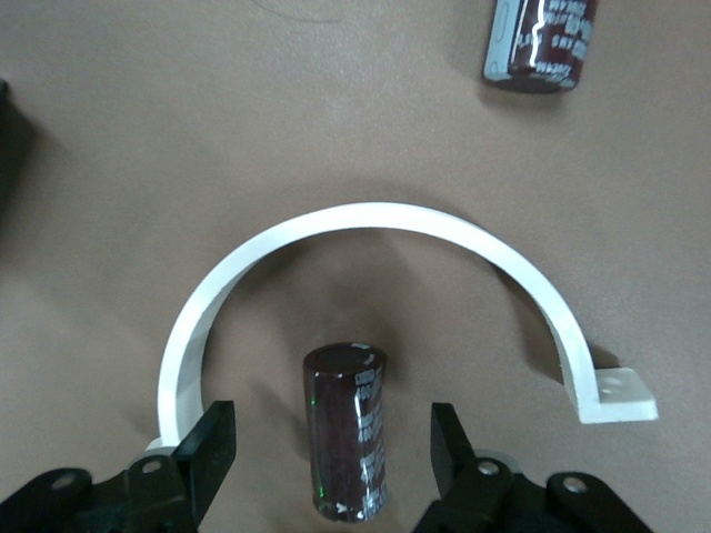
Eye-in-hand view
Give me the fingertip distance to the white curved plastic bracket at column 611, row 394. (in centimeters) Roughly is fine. 10
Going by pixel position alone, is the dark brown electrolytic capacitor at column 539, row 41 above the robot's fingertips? Yes
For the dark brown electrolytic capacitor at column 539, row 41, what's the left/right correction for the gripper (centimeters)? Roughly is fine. 6 right
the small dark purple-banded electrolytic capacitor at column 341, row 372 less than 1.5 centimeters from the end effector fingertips No
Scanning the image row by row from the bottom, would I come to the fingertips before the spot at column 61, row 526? No
